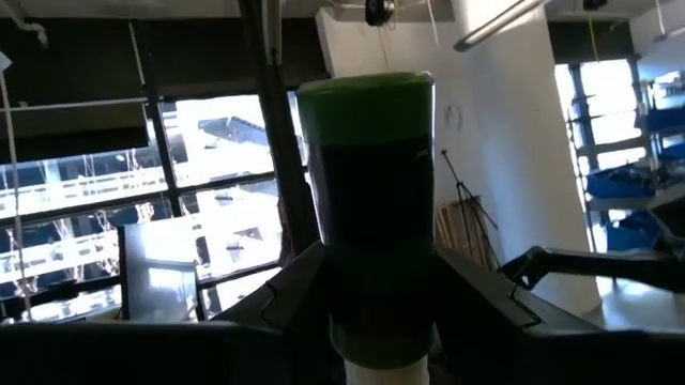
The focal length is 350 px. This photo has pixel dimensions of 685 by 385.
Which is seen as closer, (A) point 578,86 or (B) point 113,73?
(B) point 113,73

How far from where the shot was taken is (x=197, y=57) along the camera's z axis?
3.06 m

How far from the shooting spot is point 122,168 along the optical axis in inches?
109.83

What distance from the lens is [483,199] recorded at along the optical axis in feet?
12.07

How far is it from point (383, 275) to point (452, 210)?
3.73 metres

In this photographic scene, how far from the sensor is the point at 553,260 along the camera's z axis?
69.4cm

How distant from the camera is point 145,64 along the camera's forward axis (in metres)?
2.90

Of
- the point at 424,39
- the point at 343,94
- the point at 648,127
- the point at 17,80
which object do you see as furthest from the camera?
the point at 648,127

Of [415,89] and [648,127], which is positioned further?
[648,127]

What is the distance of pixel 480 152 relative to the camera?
3.57m

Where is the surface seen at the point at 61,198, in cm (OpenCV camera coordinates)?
(-217.3, 1.8, 262.1)

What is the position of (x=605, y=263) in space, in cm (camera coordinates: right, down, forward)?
(57.6, 15.0, 76.1)

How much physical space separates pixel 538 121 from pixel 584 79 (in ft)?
6.56

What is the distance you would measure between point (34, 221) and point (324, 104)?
339.3 centimetres

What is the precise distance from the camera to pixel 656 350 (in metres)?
0.04

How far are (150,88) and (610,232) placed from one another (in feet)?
14.37

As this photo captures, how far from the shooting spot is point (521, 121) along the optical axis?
120.65 inches

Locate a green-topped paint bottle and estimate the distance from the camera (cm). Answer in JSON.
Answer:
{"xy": [366, 203], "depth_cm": 8.0}
